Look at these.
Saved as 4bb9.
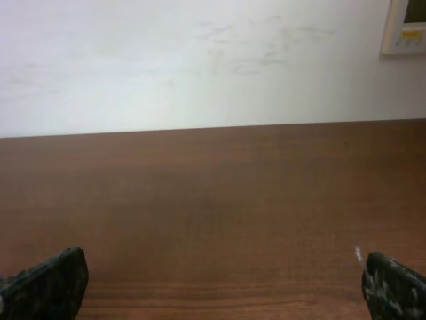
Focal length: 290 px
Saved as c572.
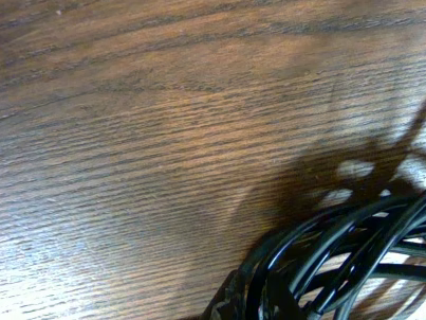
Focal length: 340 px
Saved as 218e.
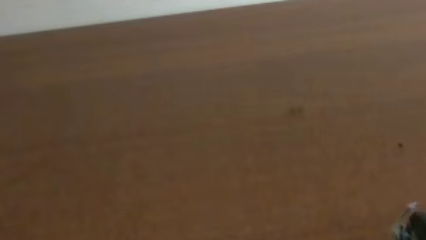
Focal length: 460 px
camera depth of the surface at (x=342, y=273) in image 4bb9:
28cm
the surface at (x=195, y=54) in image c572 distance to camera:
9cm
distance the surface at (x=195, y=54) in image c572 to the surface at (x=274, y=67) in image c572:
2cm
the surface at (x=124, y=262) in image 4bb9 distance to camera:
32cm
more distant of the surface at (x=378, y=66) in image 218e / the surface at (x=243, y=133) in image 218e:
the surface at (x=378, y=66) in image 218e
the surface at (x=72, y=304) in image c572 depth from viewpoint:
12cm
